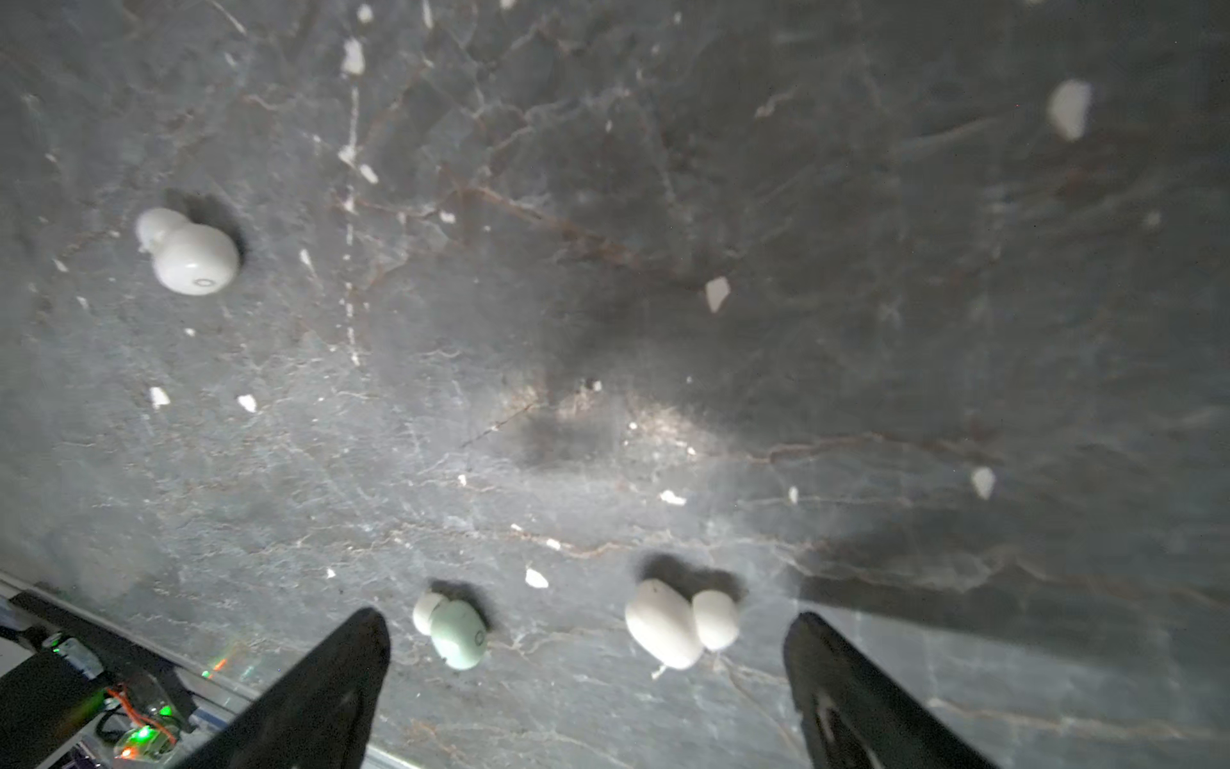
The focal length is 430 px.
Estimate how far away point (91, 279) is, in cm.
14.9
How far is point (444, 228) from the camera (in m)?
0.096
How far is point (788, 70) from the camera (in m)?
0.066
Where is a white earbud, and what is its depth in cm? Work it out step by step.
Pixel: (194, 252)
Opposite edges: (169, 288), (196, 224)
Apparent size = √((196 - 169)² + (288 - 224)²) = 69 px
Actual size ≈ 1.8 cm
Distance = focal length · actual size / apparent size = 430 · 1.8 / 69 = 11.2 cm
